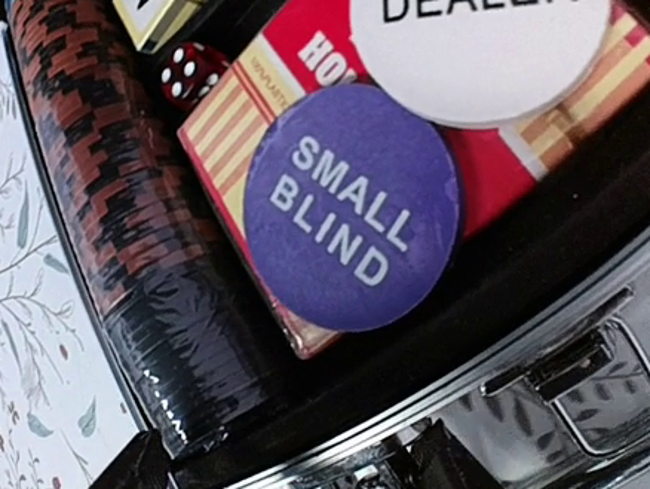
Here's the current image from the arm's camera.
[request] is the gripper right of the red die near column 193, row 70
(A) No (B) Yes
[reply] (B)
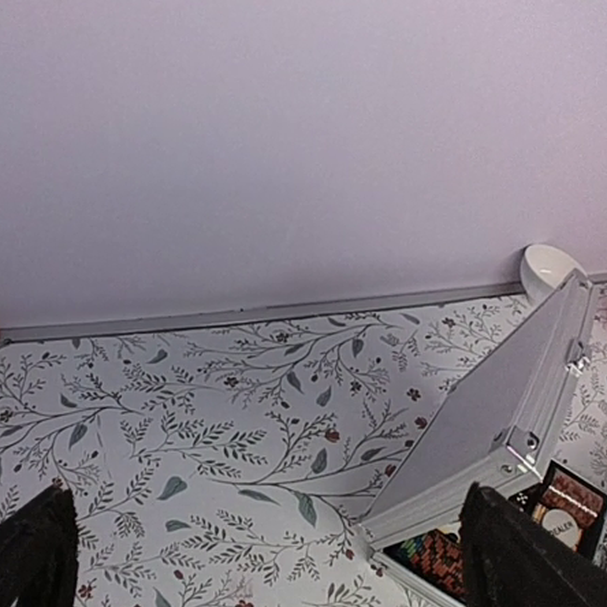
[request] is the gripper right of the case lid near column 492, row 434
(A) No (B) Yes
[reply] (A)
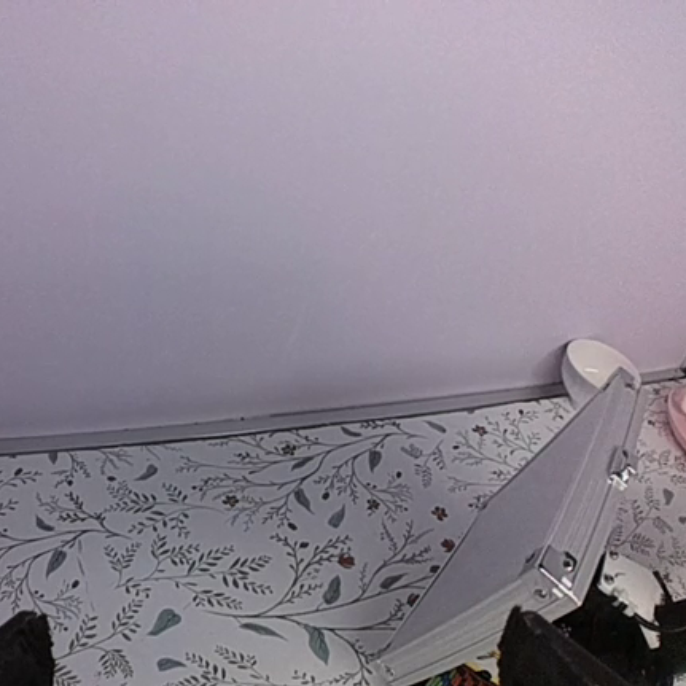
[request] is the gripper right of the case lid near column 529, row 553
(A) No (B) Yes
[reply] (A)
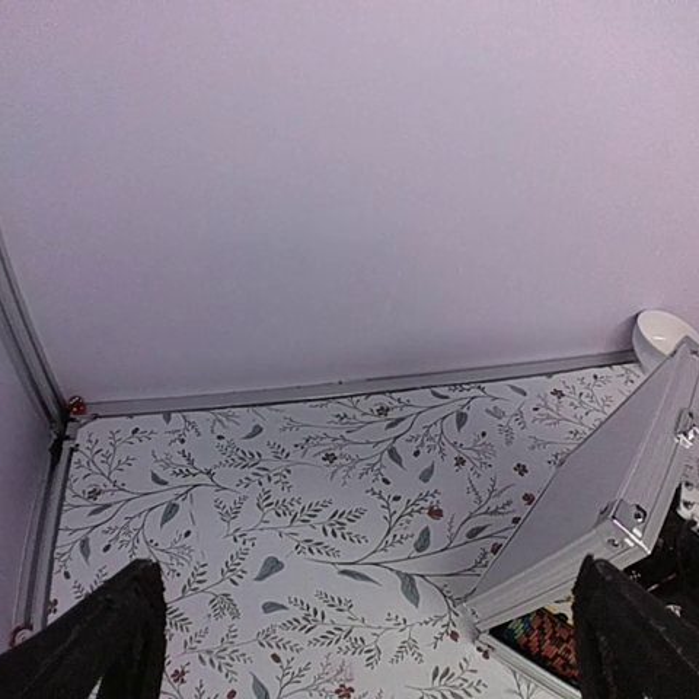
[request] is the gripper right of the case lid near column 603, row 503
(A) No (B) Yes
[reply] (A)
